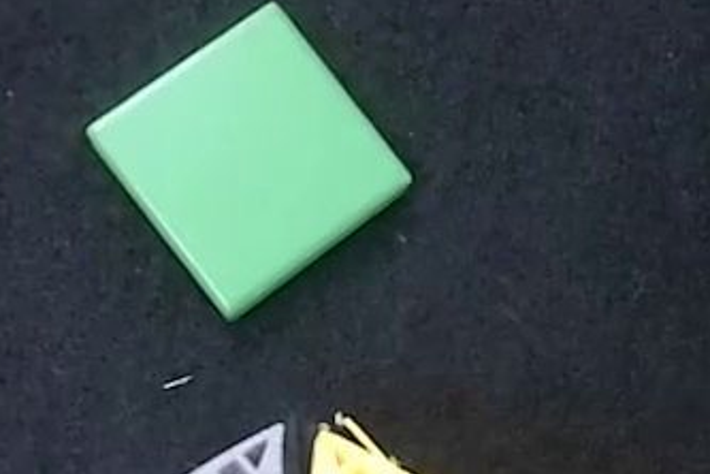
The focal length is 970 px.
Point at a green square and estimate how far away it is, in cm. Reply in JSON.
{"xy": [248, 163], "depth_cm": 14.4}
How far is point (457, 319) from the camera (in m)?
0.152
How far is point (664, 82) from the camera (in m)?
0.160
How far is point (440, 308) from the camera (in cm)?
15.2
